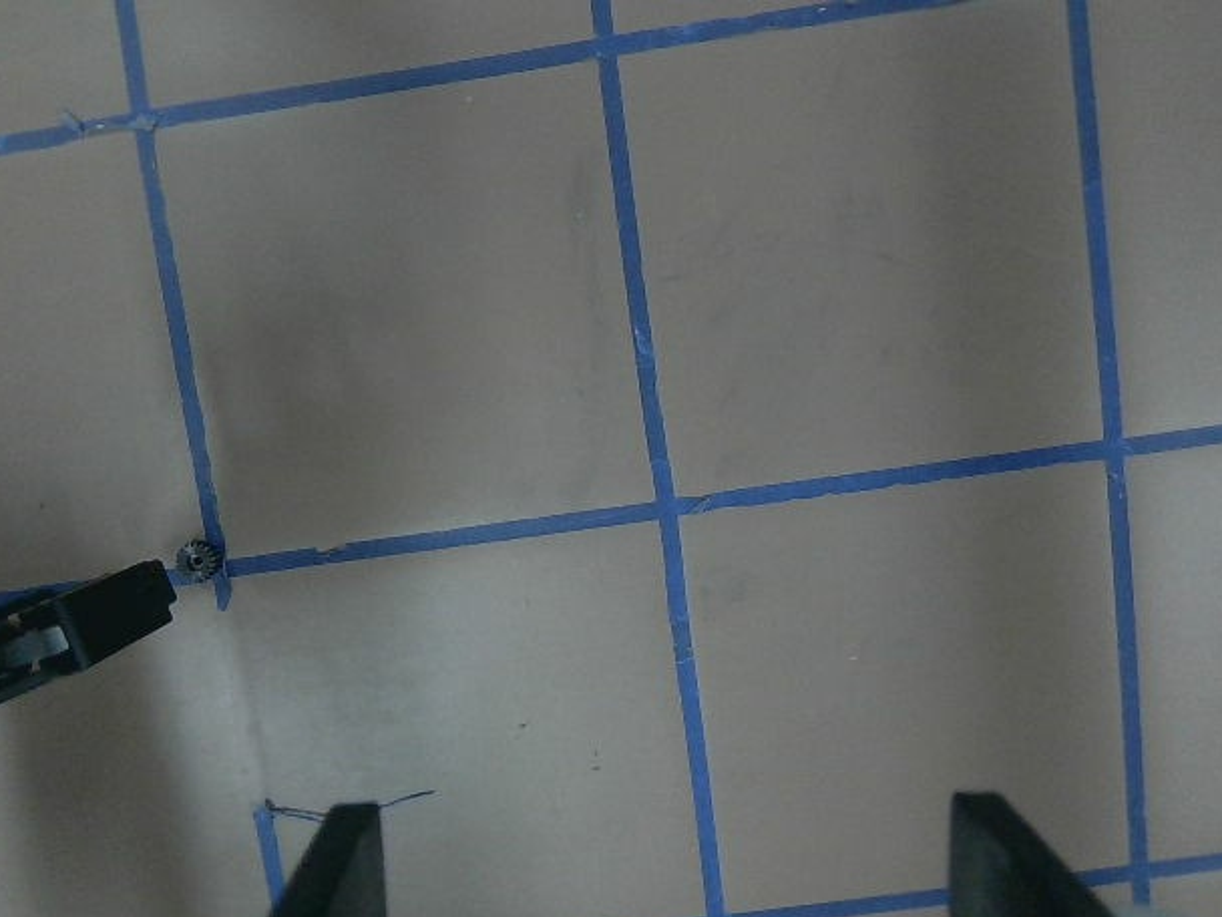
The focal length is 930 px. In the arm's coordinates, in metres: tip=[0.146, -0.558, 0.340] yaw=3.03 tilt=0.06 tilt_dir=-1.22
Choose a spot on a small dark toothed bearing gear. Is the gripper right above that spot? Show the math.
Small dark toothed bearing gear: pixel (199, 562)
Going straight down, the gripper lands at: (633, 553)
Error right in the picture ~ -0.236 m
Error up in the picture ~ 0.002 m
Picture right, in the arm's axes = (cos(yaw), sin(yaw)) = (cos(3.03), sin(3.03)) = (-0.994, 0.111)
Picture up, in the arm's axes = (-sin(yaw), cos(yaw)) = (-0.111, -0.994)
Move = error right * picture right + error up * picture up = -0.236 * (-0.994, 0.111) + 0.002 * (-0.111, -0.994) = (0.234, -0.028) m
Target = tip + move = (0.146, -0.558) + (0.234, -0.028) = (0.380, -0.586) m
Distance to move = sqrt(0.234**2 + (-0.028)**2) = 0.236 m
Lined up (within 0.02 m)? 0.236 >= 0.02, so no
